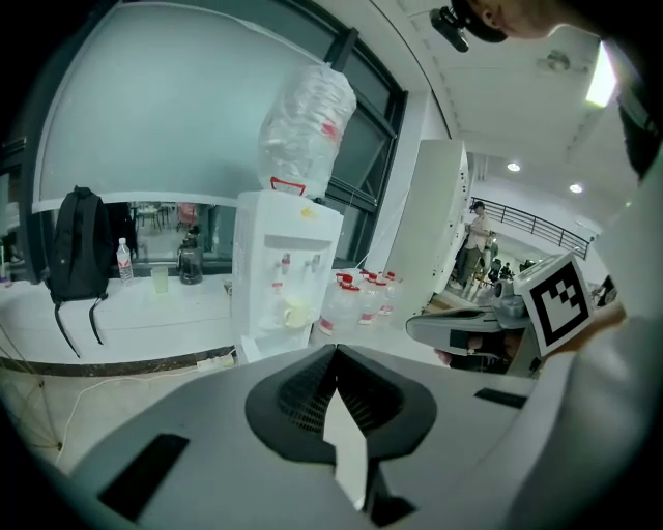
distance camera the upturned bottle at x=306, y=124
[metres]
0.349
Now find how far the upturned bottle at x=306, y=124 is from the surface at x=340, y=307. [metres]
0.833
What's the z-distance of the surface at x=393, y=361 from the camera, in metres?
0.064
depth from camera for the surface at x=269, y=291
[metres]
0.474
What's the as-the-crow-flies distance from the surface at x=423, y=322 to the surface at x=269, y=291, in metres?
0.441
